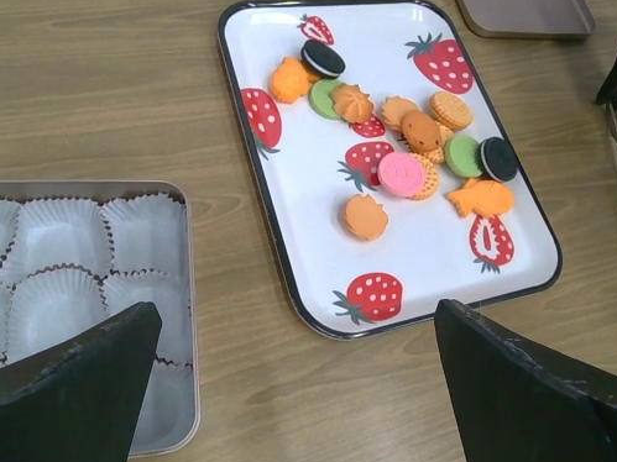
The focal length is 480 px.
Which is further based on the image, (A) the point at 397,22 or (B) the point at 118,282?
(A) the point at 397,22

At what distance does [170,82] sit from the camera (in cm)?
45.5

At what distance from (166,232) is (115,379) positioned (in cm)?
26.7

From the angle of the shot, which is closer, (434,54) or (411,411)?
(411,411)

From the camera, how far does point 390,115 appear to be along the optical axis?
1.553ft

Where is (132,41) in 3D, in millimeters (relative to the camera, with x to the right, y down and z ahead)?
(-168, -181, 466)

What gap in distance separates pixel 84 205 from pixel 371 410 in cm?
27.0

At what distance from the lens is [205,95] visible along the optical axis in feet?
1.502

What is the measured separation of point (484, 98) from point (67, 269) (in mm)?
435

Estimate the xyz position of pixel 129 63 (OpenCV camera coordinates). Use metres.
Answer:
(-0.167, -0.156, 0.454)

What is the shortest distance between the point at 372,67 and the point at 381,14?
78 millimetres

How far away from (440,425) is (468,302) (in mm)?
107

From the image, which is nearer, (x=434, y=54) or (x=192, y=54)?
(x=192, y=54)

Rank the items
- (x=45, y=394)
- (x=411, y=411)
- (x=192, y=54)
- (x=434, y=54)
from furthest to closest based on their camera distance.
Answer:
(x=434, y=54) > (x=192, y=54) > (x=411, y=411) > (x=45, y=394)

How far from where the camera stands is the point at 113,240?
0.360 meters

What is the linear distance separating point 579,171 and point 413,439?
1.146 feet

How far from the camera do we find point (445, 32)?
0.554m

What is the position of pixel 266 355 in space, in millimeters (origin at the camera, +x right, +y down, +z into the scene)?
(-33, 97, 371)

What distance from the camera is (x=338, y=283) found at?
0.405 metres

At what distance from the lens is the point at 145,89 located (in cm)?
44.6

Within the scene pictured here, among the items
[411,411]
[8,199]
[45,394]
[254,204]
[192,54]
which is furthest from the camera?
[192,54]

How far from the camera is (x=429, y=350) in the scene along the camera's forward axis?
1.324ft

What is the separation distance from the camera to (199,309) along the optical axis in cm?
37.3
